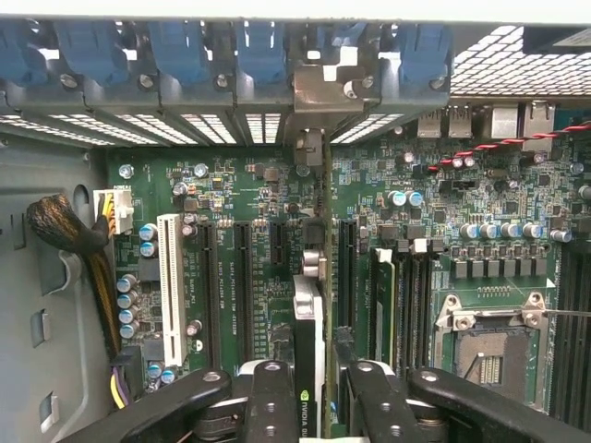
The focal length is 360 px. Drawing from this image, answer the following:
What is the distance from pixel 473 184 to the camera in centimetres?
20.8

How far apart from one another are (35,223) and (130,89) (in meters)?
0.08

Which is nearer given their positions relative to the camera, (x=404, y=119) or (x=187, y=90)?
(x=187, y=90)

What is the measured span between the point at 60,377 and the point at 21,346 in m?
0.03

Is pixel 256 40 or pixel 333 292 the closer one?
pixel 256 40

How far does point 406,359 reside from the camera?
0.23m

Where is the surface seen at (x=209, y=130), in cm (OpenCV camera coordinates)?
(-3.5, -3.9, 14.8)

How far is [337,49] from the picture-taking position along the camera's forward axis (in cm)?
9.9

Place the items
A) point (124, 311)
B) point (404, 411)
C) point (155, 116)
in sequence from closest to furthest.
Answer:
point (404, 411) < point (155, 116) < point (124, 311)

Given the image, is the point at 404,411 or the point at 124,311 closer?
the point at 404,411

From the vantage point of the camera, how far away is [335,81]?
10.0 cm

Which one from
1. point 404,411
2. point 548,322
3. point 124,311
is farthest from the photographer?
point 548,322

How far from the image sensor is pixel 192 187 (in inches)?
8.14

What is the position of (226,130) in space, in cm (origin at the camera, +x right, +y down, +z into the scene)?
(-2.8, -3.9, 14.8)

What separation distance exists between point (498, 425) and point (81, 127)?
0.523 ft

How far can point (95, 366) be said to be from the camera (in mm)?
197

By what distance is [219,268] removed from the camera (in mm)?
213

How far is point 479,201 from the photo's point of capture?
0.723 feet

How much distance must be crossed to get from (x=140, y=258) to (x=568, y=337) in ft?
0.89

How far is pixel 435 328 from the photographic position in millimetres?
225

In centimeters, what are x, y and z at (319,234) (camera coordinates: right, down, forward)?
(1.1, 0.4, 16.5)

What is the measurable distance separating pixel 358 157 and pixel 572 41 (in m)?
0.14

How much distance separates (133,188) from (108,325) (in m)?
0.08
